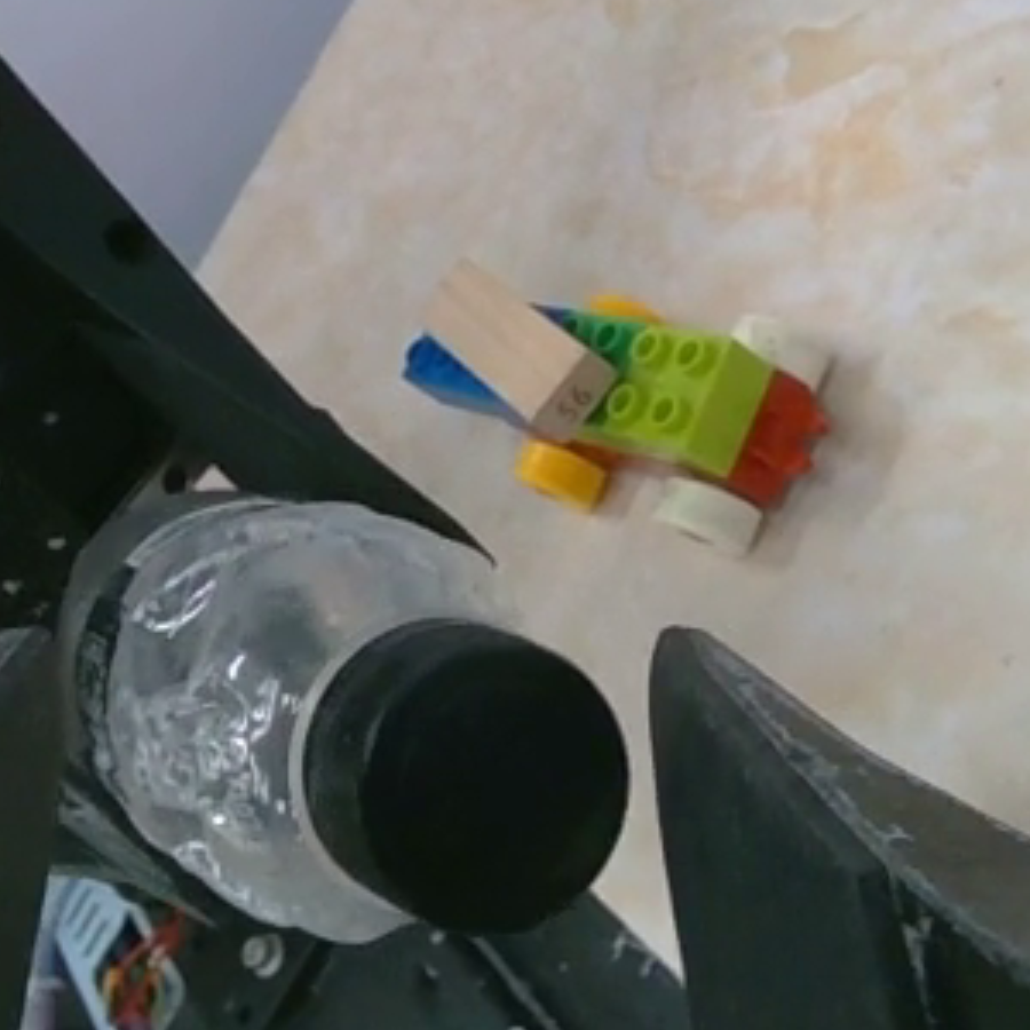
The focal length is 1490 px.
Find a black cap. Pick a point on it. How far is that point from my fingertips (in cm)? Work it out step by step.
Where the fingertips would meet: at (359, 655), depth ≈ 14.9 cm
Black cap: at (472, 777), depth ≈ 14.3 cm
Forward = object depth - fingertip depth = 14.3 - 14.9 = -0.6 cm
Right of the fingertips ≈ 1.1 cm
Down from the fingertips ≈ 1.1 cm
Distance = √(forward² + right² + down²) = √((-0.6)² + 1.1² + 1.1²) = 1.7 cm
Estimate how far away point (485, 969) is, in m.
0.416
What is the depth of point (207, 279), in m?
0.725
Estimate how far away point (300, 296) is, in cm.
64.7
